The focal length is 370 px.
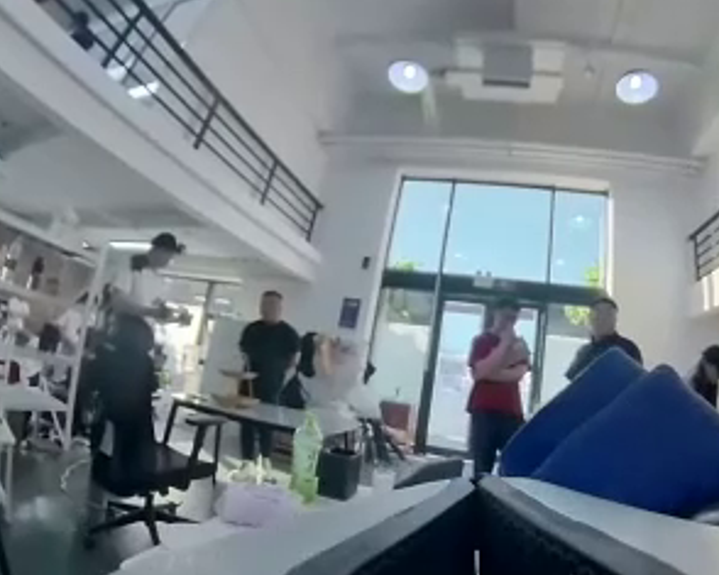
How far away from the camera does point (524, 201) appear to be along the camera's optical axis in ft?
17.609

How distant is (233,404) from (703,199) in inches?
237.08

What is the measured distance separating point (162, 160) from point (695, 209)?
664.0 centimetres

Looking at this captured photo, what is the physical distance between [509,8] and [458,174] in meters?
2.642

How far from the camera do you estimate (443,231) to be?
18.727 feet

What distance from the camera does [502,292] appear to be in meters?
5.067

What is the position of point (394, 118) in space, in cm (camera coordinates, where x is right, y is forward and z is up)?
(51.1, 612.5, 290.8)

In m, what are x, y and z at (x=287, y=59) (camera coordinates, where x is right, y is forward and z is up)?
(-1.159, 5.003, 3.210)

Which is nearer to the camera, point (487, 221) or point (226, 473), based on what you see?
point (226, 473)

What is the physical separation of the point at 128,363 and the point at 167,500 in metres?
0.972

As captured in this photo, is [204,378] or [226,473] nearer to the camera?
[226,473]

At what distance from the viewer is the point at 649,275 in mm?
4105

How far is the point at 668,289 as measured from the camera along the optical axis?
392.8 centimetres

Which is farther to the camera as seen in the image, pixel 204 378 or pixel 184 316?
pixel 204 378

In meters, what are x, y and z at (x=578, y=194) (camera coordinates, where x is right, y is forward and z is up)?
(3.349, 5.035, 1.513)

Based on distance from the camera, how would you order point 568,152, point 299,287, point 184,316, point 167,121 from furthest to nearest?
point 299,287 → point 568,152 → point 167,121 → point 184,316

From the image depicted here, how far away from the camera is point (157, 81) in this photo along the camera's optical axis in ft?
11.138

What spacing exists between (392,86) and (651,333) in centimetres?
583.1

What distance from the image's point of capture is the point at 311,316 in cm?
574.7

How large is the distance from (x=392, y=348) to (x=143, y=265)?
3603 mm

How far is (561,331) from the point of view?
180.19 inches

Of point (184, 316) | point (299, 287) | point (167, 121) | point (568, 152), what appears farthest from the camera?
point (299, 287)

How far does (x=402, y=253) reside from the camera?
19.169 feet
